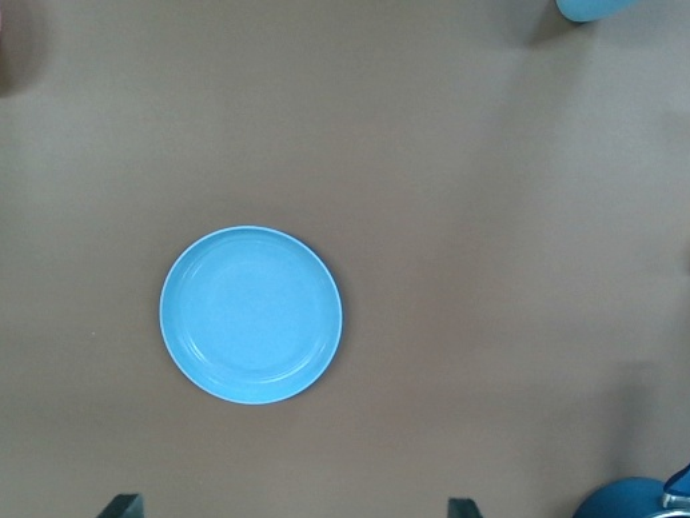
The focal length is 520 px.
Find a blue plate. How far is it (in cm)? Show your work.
Pixel: (248, 306)
Edges: (160, 315), (340, 315)
Apparent size = 340 - 160 = 180 px
Real size ~ 20.1 cm
Distance = focal length * real size / apparent size = 520 * 20.1 / 180 = 58.1 cm
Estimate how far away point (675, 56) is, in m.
0.52
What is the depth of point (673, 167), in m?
0.55
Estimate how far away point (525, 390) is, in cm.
60.8
